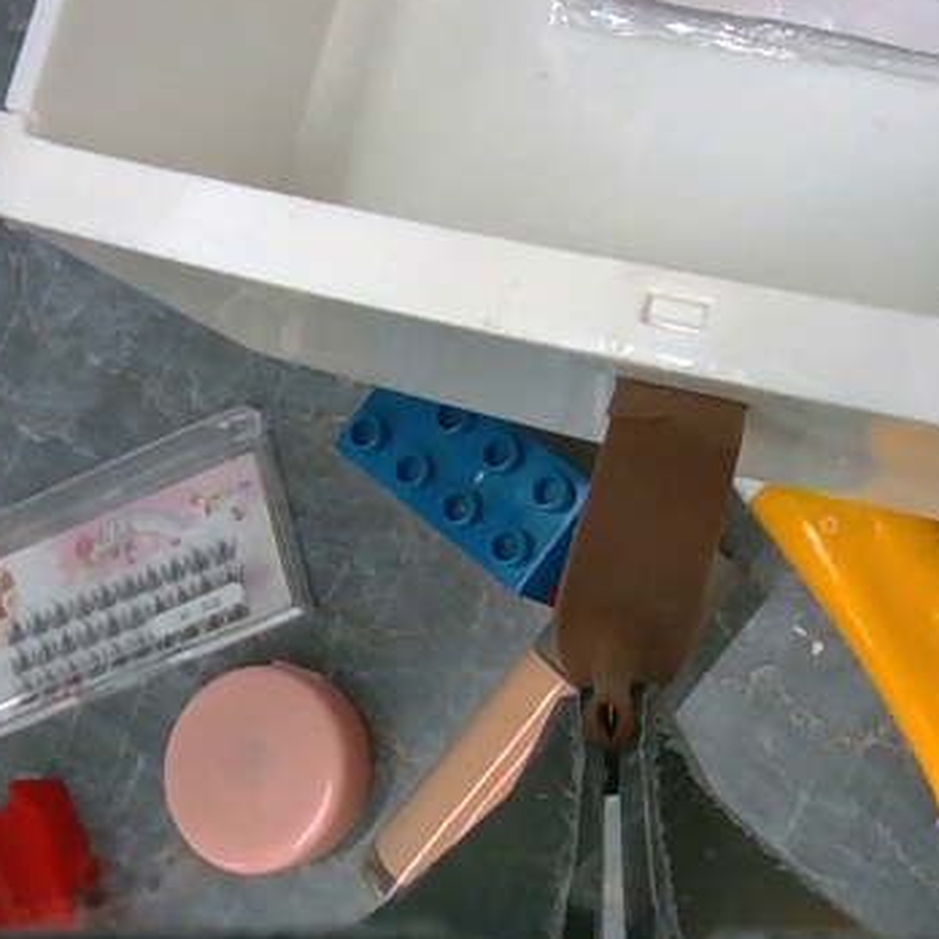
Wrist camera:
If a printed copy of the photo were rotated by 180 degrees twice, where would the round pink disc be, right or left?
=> left
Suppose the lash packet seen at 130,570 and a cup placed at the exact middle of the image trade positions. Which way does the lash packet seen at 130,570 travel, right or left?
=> right
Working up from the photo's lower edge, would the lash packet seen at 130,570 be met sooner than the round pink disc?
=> no
